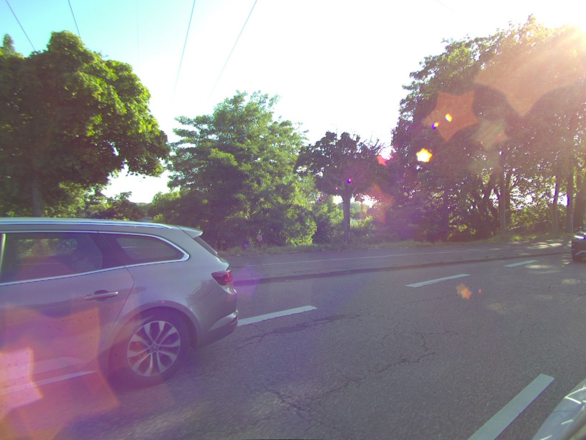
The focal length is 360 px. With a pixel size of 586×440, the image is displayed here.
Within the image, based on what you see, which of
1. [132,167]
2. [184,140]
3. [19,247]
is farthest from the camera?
[184,140]

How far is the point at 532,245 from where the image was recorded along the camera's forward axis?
18.1 m

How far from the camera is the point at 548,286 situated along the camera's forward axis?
808 centimetres

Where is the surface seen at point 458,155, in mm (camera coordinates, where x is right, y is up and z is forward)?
(9237, 3471, 20507)

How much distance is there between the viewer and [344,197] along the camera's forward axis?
14.7 metres

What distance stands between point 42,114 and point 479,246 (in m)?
16.4

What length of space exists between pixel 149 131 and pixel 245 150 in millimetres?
18349

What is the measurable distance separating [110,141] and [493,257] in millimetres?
13929

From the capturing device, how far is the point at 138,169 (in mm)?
10931

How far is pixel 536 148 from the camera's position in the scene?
18.3m

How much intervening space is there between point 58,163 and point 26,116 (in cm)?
143

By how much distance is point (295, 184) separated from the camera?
3346 centimetres

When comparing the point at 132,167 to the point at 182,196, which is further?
the point at 182,196

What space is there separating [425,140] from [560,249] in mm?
14102

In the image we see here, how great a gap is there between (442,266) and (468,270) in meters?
0.83

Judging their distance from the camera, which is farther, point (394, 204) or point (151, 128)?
point (394, 204)

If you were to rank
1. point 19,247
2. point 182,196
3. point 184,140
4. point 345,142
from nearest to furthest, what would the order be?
point 19,247 → point 345,142 → point 182,196 → point 184,140

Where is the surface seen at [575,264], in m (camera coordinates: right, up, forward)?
(9.29, -1.39, 12.20)

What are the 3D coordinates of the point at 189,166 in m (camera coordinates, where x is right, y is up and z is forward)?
(-7.49, 3.72, 26.01)

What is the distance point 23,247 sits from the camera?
2.99 meters

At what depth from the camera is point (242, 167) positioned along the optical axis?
986 inches

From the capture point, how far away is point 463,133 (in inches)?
813

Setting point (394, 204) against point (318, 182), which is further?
point (394, 204)
